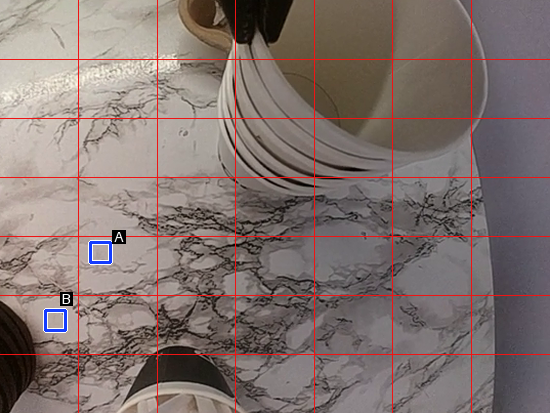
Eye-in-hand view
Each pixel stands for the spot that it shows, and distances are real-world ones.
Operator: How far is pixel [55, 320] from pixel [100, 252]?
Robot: roughly 7.1 centimetres
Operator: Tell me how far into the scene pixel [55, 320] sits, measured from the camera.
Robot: roughly 23.2 centimetres
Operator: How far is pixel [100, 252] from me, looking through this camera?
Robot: roughly 24.6 centimetres
